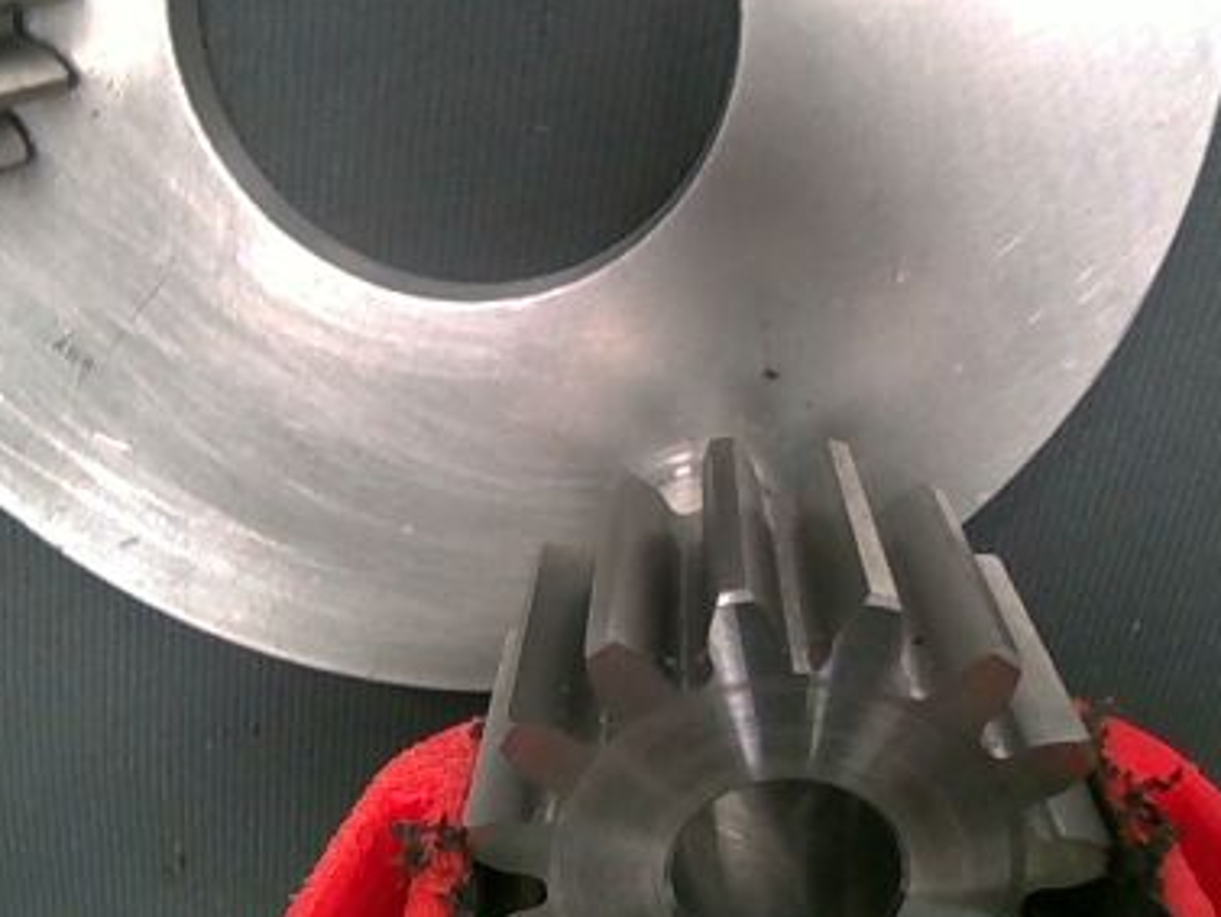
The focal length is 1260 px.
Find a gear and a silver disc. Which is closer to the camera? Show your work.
Gear: at (785, 769), depth ≈ 7.7 cm
Silver disc: at (315, 452), depth ≈ 12.8 cm
Compare the depths: 7.7 < 12.8
Closer to the camera: gear
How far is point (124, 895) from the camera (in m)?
0.16
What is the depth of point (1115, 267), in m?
0.12
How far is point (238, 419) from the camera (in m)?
0.13
